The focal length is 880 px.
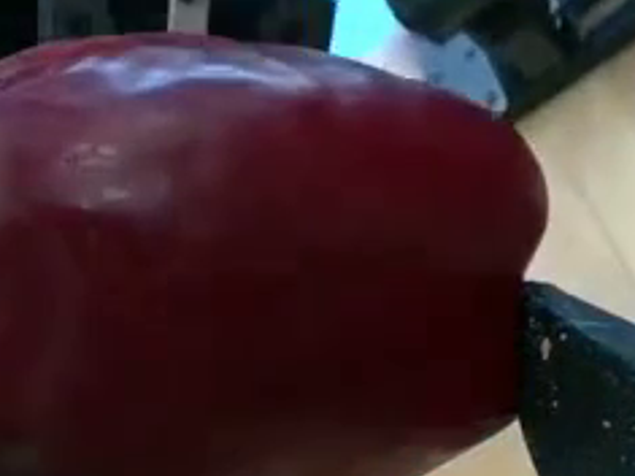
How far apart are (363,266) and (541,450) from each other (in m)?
0.030

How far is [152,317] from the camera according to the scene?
0.087 metres

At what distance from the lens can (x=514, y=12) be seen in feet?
1.964

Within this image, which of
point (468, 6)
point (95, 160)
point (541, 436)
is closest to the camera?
point (95, 160)

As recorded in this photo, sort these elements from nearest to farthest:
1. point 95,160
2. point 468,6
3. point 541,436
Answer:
point 95,160 → point 541,436 → point 468,6

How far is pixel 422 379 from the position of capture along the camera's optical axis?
102mm

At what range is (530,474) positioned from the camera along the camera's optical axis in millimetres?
531

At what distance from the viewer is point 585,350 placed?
9.7 centimetres

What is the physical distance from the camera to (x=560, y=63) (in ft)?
2.039

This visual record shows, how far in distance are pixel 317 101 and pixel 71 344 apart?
36 mm

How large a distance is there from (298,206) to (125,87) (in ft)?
0.071

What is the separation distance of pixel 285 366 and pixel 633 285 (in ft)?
1.578

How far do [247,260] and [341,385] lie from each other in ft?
0.058

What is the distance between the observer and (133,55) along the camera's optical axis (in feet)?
0.308

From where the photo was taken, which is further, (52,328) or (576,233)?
(576,233)

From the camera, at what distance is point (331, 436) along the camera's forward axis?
98mm

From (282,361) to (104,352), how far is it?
19 mm

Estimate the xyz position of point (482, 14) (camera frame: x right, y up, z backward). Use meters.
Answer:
(0.104, 0.146, -0.593)

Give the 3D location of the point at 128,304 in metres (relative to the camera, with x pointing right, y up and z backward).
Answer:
(-0.019, -0.007, -0.086)

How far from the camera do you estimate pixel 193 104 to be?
89mm

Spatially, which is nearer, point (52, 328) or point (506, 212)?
point (52, 328)

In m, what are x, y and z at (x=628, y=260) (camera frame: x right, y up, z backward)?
(0.172, -0.011, -0.548)

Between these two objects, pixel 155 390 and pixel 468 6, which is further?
pixel 468 6
